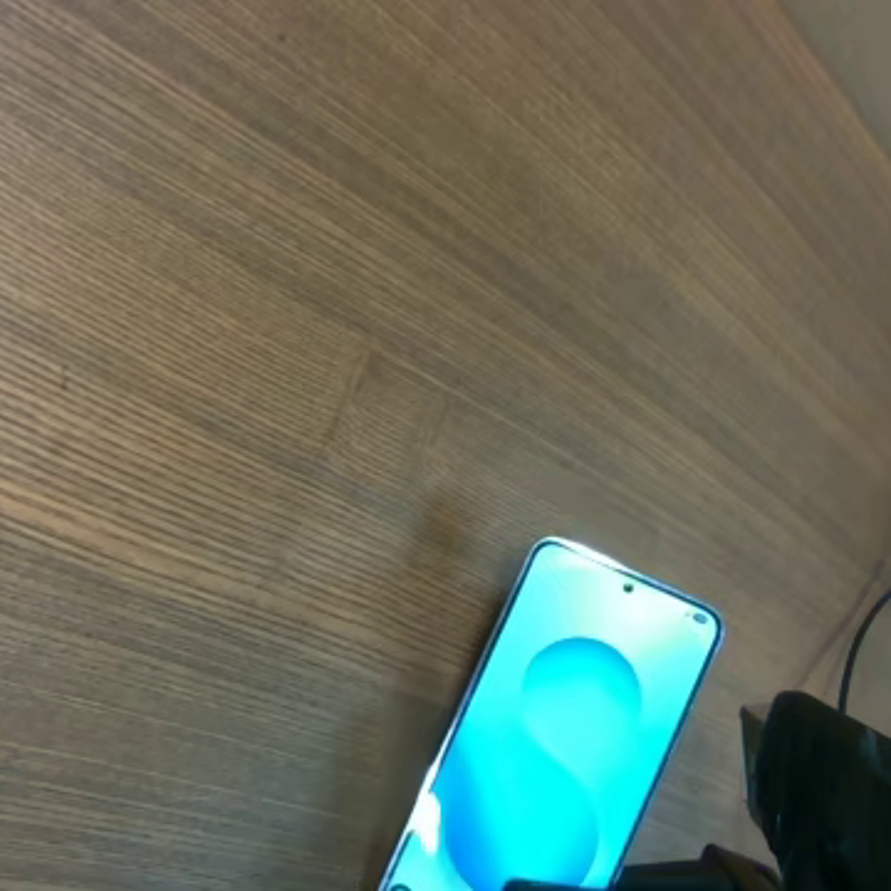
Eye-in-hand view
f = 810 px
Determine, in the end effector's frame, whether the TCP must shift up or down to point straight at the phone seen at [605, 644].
down
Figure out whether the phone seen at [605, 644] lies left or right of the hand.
right
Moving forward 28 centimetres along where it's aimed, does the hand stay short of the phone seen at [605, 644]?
no
